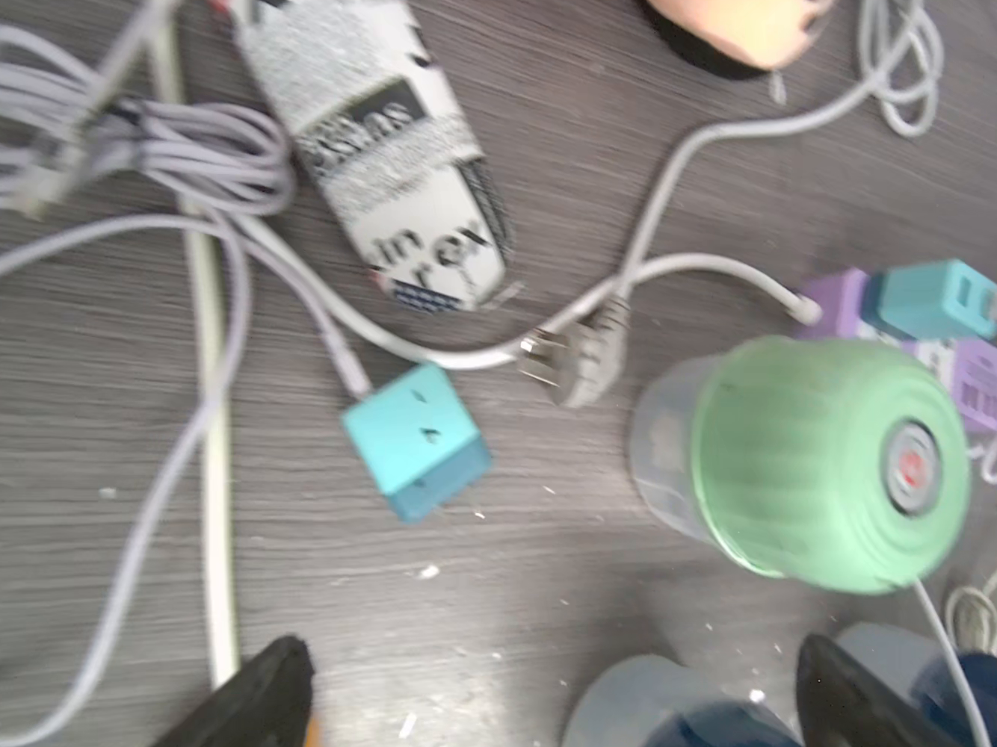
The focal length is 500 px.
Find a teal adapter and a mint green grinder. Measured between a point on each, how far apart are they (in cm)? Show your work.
Teal adapter: pixel (411, 427), depth: about 18.3 cm
Mint green grinder: pixel (794, 446), depth: about 15.3 cm
Offset in the image plane: about 12.5 cm
Depth offset = 18.3 - 15.3 = 3.0 cm
Total distance = sqrt(offset in the image plane^2 + depth offset^2) = sqrt(12.5^2 + 3.0^2) = 12.9 cm
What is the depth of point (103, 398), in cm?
17.0
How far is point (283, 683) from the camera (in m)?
0.09
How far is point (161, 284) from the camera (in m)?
0.18
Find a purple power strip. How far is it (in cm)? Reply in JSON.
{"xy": [974, 368], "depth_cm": 31.0}
